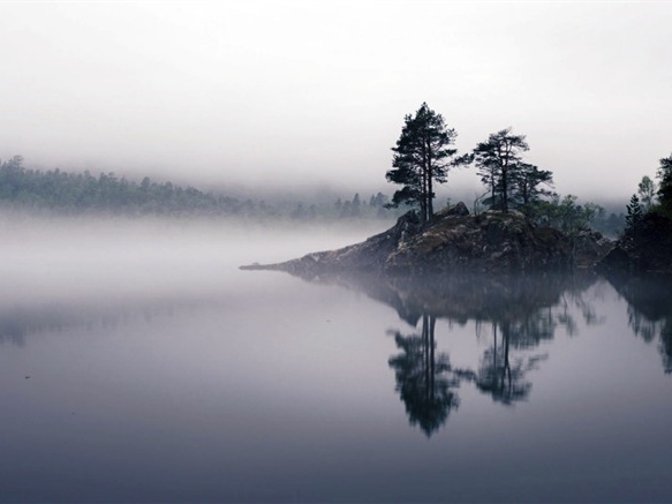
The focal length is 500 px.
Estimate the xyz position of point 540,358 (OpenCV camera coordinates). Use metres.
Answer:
(12.41, 6.47, 30.87)

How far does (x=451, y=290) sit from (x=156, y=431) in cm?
5394

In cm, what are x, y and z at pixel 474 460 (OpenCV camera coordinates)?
(447, 675, 1637)

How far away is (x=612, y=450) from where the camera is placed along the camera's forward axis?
1724 centimetres

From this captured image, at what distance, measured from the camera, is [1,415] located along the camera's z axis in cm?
2051

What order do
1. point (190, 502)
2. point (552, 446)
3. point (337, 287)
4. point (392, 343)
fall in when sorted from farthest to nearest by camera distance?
point (337, 287) > point (392, 343) > point (552, 446) > point (190, 502)

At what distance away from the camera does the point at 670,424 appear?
19672mm

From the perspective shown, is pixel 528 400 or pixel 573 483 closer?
pixel 573 483

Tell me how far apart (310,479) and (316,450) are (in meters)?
2.06

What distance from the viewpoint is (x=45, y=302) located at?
60.8 metres

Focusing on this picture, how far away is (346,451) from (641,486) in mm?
8810

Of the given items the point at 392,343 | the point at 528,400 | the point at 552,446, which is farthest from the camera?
the point at 392,343

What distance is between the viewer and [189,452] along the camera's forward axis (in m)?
16.9

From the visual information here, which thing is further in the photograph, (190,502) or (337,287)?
(337,287)

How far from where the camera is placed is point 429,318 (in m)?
45.9

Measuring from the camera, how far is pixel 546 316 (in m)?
47.3

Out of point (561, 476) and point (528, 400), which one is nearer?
point (561, 476)

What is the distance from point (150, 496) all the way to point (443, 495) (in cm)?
820

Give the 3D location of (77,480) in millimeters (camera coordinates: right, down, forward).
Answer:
(-7689, 6806, 14850)

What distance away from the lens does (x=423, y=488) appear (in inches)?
572

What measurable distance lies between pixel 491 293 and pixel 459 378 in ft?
131

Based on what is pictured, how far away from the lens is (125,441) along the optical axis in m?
17.8

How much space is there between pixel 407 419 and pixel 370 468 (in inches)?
189
